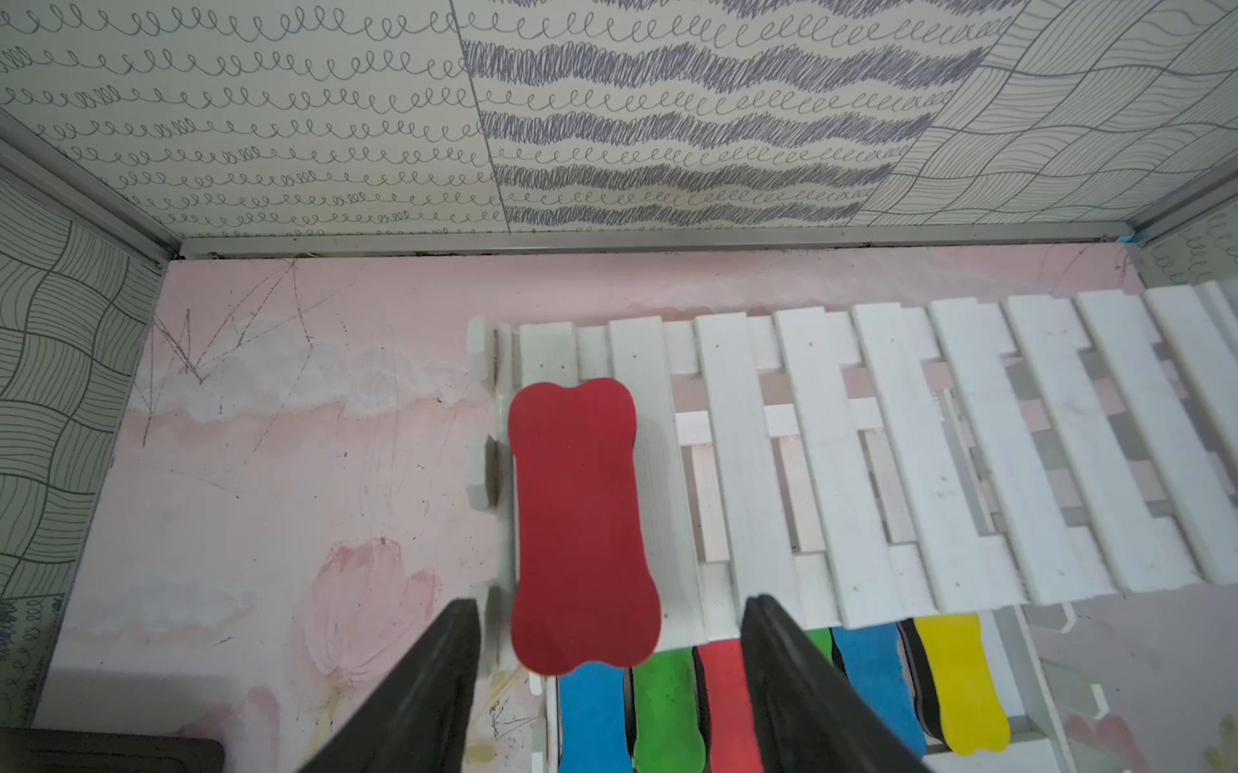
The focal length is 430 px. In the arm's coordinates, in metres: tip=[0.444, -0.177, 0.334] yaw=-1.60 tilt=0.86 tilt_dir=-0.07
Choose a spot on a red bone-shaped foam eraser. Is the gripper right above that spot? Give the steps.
Red bone-shaped foam eraser: at (575, 509)
Where the gripper would land: (609, 615)
Offset right in the picture ≈ -0.009 m
Offset up in the picture ≈ 0.024 m
Picture right, in the arm's axes = (cos(yaw), sin(yaw)) = (cos(-1.60), sin(-1.60)) = (-0.029, -1.000)
Picture up, in the arm's axes = (-sin(yaw), cos(yaw)) = (1.000, -0.029)
Move = offset right * picture right + offset up * picture up = -0.009 * (-0.029, -1.000) + 0.024 * (1.000, -0.029) = (0.024, 0.008) m
Target = tip + move = (0.444, -0.177) + (0.024, 0.008) = (0.468, -0.169) m
Distance to move = sqrt(0.024^2 + 0.008^2) = 0.025 m
Lined up (within 0.02 m)? 0.025 >= 0.02, so no
